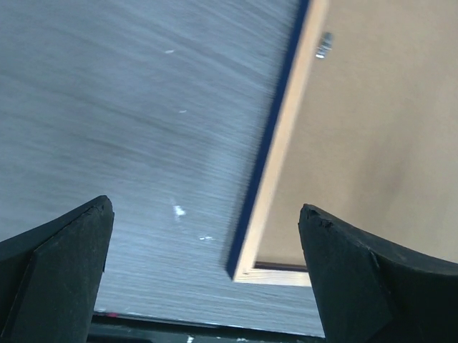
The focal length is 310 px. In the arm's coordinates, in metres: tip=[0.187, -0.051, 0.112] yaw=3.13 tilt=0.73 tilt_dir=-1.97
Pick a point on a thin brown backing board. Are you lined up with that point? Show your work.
Thin brown backing board: pixel (401, 150)
Going straight down, the gripper lands at: (165, 168)
Offset right in the picture ≈ 0.249 m
Offset up in the picture ≈ 0.006 m
Picture right, in the arm's axes = (cos(yaw), sin(yaw)) = (cos(3.13), sin(3.13)) = (-1.000, 0.012)
Picture up, in the arm's axes = (-sin(yaw), cos(yaw)) = (-0.012, -1.000)
Move = offset right × picture right + offset up × picture up = 0.249 × (-1.000, 0.012) + 0.006 × (-0.012, -1.000) = (-0.249, -0.003) m
Goal = tip + move = (0.187, -0.051) + (-0.249, -0.003) = (-0.062, -0.054) m
Distance to move = √((-0.249)² + (-0.003)²) = 0.249 m
Lined up (within 0.02 m)? 0.249 ≥ 0.02, so no
